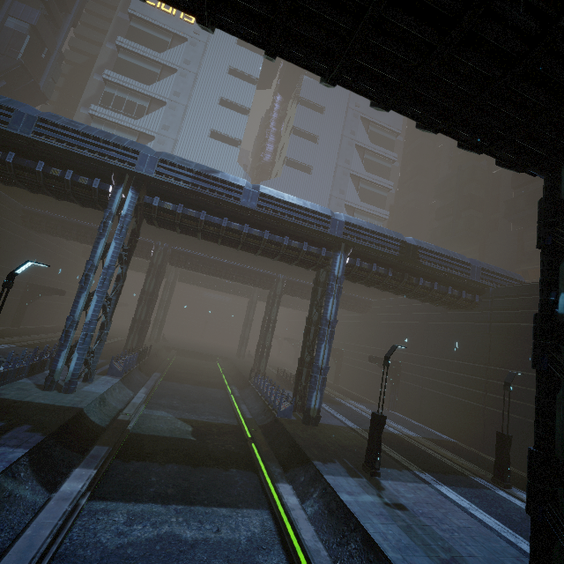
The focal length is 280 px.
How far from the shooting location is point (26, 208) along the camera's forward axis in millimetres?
27047

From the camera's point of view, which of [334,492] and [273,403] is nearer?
[334,492]

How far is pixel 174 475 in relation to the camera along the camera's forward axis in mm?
10922

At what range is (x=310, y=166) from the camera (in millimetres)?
48438

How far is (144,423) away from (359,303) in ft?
90.8

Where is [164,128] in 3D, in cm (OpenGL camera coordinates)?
(-1756, 2295, -4209)

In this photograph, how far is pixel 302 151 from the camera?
158 ft

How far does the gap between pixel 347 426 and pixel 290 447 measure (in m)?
6.28

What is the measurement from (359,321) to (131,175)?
31.9 m

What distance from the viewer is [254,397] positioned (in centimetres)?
2344

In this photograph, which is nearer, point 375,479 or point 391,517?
point 391,517

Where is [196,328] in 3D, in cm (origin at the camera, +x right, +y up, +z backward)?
(-2166, -1178, -7181)

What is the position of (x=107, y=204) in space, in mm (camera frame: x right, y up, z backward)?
(-10090, 4448, -16266)

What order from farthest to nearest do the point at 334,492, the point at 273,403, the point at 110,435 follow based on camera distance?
the point at 273,403, the point at 110,435, the point at 334,492

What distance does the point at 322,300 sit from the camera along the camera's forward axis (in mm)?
21344

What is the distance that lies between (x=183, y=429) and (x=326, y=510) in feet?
29.5

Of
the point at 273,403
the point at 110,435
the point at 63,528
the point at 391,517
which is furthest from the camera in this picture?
the point at 273,403

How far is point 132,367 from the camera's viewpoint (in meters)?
22.6

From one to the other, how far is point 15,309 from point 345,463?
1436 inches

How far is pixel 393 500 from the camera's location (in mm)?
10289

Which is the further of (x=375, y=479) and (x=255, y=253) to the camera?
(x=255, y=253)

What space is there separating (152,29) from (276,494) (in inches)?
2421

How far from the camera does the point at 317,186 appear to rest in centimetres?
4812
